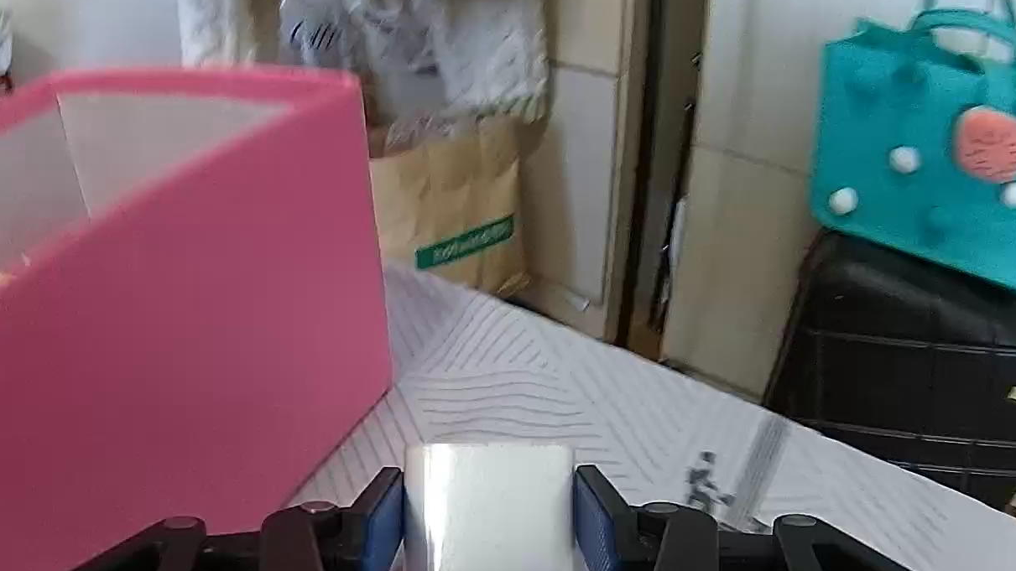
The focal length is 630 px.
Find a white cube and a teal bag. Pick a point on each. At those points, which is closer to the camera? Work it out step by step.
White cube: at (487, 520), depth ~ 12.1 cm
Teal bag: at (956, 155), depth ~ 42.9 cm
Compare the depths: 12.1 < 42.9
Closer: white cube
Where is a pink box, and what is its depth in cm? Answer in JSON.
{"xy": [160, 305], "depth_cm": 12.0}
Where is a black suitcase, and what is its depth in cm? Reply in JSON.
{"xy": [923, 381], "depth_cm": 52.2}
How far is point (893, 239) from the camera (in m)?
0.533
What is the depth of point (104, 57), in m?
1.020
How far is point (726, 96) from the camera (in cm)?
73.4
